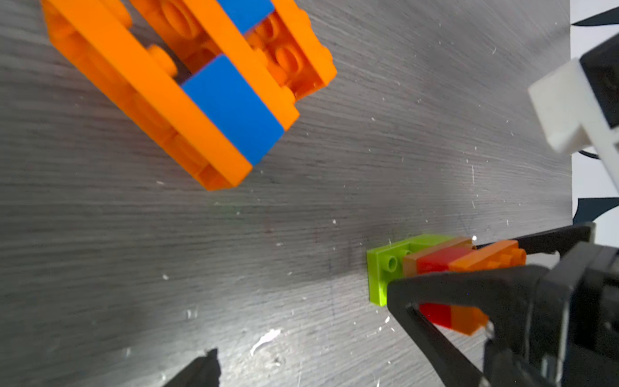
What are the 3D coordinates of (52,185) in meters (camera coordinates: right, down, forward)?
(-0.080, -0.002, 0.106)

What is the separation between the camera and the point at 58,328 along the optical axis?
0.105 metres

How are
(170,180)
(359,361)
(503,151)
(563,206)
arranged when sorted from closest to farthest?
(170,180)
(359,361)
(503,151)
(563,206)

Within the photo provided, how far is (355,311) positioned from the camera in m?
0.175

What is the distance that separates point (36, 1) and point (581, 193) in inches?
28.64

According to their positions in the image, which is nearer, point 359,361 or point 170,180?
point 170,180

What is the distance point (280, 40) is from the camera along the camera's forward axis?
13.2 cm

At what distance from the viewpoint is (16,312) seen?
0.100 metres

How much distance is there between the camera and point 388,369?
190mm

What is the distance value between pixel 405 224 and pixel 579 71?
0.417 feet

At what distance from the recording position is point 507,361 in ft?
0.263

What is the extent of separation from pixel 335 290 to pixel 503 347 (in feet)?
0.298

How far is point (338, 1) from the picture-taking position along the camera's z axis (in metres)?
0.178

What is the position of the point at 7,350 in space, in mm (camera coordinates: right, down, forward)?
(-88, 44, 99)

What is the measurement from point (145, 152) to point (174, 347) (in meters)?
0.071

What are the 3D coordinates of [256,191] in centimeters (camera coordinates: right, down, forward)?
(-2.4, -0.1, 14.4)

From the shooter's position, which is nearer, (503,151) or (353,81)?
(353,81)

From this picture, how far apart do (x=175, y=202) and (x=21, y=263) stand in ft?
0.147

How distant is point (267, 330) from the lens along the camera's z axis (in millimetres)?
144

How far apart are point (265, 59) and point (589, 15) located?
2.431 feet

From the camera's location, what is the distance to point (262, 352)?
142mm

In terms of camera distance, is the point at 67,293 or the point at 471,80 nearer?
the point at 67,293

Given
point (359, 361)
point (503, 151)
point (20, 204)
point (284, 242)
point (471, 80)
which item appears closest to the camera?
point (20, 204)
